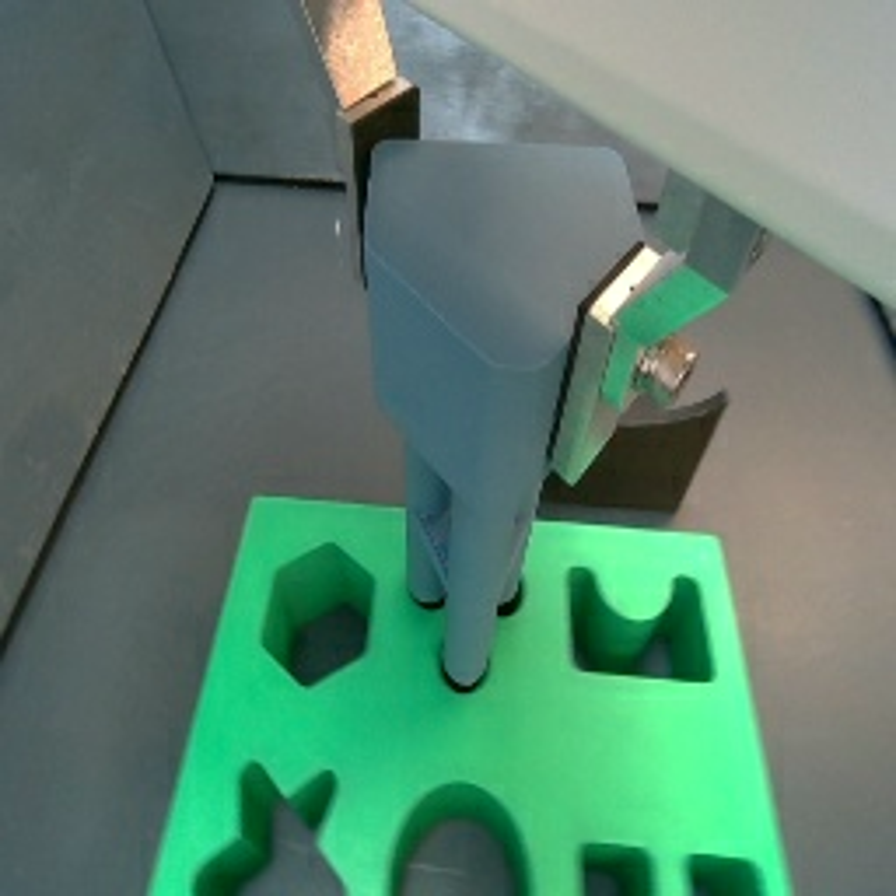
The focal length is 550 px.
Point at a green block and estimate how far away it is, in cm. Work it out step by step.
Location: (575, 750)
Opposite edges: (201, 698), (747, 698)
Size in the image = 747 - 201 = 546 px
Physical size ≈ 22.8 cm
Distance from the camera = focal length * physical size / size in the image = 550 * 22.8 / 546 = 23.0 cm
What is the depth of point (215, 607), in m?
0.299
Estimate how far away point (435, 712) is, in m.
0.224
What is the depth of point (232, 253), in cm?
44.8
